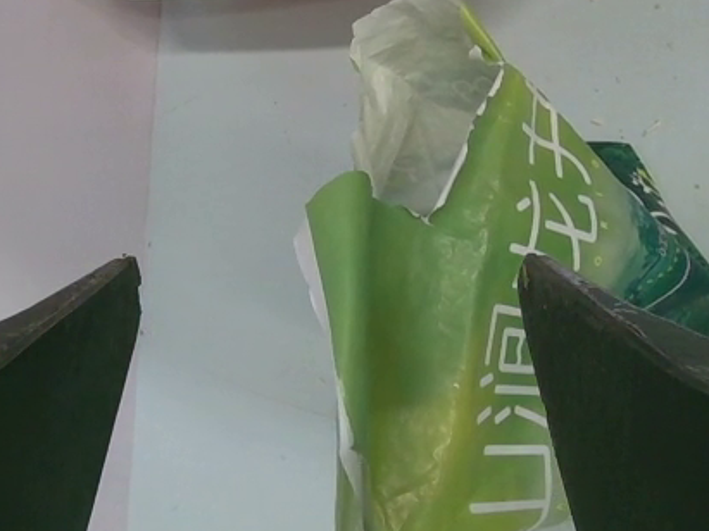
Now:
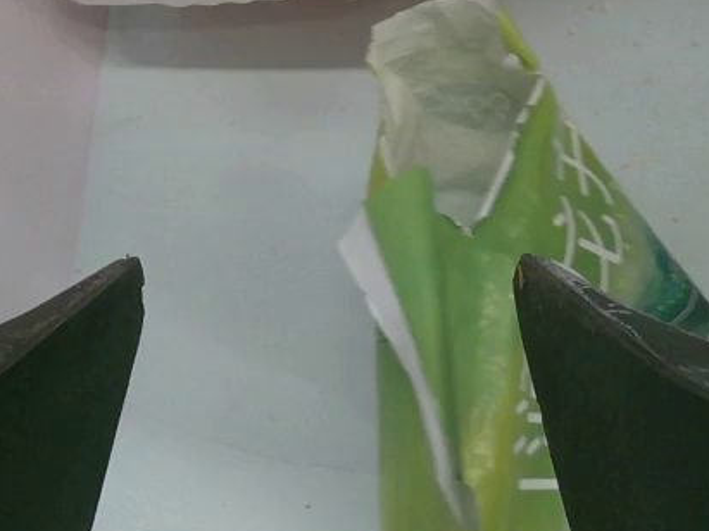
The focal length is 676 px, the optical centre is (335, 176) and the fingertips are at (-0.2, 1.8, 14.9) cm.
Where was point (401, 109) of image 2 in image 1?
[389, 97]
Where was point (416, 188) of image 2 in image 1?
[349, 192]
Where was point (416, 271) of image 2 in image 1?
[340, 272]
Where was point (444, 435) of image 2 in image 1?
[348, 416]
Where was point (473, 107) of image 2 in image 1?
[462, 91]
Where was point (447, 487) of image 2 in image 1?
[344, 459]
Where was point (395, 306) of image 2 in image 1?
[324, 301]
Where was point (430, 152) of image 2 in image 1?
[430, 134]
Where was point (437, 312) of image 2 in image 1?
[355, 309]
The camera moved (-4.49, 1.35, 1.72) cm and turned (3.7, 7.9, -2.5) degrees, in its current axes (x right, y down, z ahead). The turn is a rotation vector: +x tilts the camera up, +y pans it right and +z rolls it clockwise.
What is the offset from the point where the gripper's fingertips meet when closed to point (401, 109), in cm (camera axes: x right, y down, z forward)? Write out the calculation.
Same point in image 1: (389, 97)
Lens distortion: small
Corrected for the turn = (389, 97) rotated by (-3.7, -7.9, 2.5) degrees = (298, 142)
Parallax in x = 298 - 401 = -103 px
Pixels from centre = 298 - 335 = -37 px
Depth = (focal length · move right - pixels from centre · move ahead) / parallax = (676 · (-4.49) - (-37) · 1.72) / (-103) = (-3035.24 - (-63.64)) / (-103) = -2971.6 / (-103) = 28.9 cm
Right of the camera = (x - centre x) · depth / focal length = (401 - 335) · 28.9 / 676 = 2.8 cm
Down from the camera = (y - centre y) · depth / focal length = (109 - 176) · 28.9 / 676 = -2.9 cm
From the fingertips = (right, down, depth) - fingertips = (2.8, -2.9, 28.9) - (-0.2, 1.8, 14.9) = (3.0, -4.7, 14.0) cm
Between the fingers? no
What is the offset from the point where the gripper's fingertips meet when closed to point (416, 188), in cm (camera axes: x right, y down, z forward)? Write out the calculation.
Same point in image 1: (349, 192)
Lens distortion: small
Corrected for the turn = (349, 192) rotated by (-3.7, -7.9, 2.5) degrees = (254, 235)
Parallax in x = 254 - 416 = -162 px
Pixels from centre = 254 - 335 = -81 px
Depth = (focal length · move right - pixels from centre · move ahead) / parallax = (676 · (-4.49) - (-81) · 1.72) / (-162) = (-3035.24 - (-139.32)) / (-162) = -2895.92 / (-162) = 17.9 cm
Right of the camera = (x - centre x) · depth / focal length = (416 - 335) · 17.9 / 676 = 2.1 cm
Down from the camera = (y - centre y) · depth / focal length = (188 - 176) · 17.9 / 676 = 0.3 cm
From the fingertips = (right, down, depth) - fingertips = (2.1, 0.3, 17.9) - (-0.2, 1.8, 14.9) = (2.3, -1.5, 3.0) cm
Between the fingers? no
